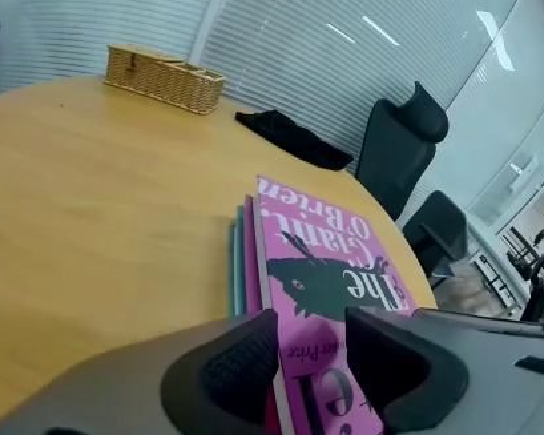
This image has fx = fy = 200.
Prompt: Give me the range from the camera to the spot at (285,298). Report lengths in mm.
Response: 109mm or so.

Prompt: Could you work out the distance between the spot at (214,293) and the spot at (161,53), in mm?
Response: Estimated: 742mm.

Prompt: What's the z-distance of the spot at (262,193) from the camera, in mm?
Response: About 146mm from the camera.

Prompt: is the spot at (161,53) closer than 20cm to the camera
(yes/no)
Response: no

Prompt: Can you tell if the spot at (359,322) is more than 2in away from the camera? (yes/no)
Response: yes

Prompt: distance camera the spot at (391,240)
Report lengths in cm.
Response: The spot at (391,240) sits about 36.7cm away.

